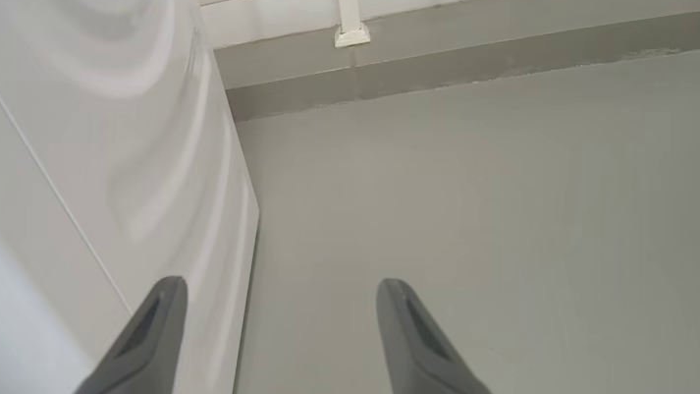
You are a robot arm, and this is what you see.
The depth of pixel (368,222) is 0.68 metres.
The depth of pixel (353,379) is 0.49 metres.
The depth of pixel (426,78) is 0.95 metres.
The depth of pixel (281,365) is 0.51 metres.
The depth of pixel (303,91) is 0.92 metres.
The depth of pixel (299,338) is 0.54 metres.
